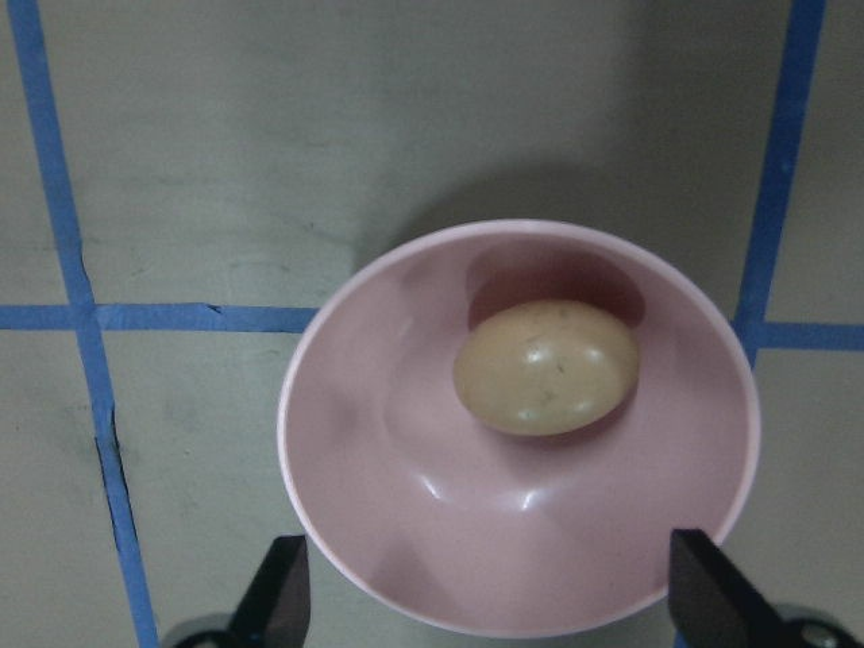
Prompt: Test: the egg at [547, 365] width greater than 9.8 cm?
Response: Nope

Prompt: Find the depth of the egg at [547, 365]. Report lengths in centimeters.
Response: Around 19.4 cm.

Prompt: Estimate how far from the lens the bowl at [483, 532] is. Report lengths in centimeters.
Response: About 22.5 cm.

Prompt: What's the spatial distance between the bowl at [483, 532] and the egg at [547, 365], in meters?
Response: About 0.072 m.

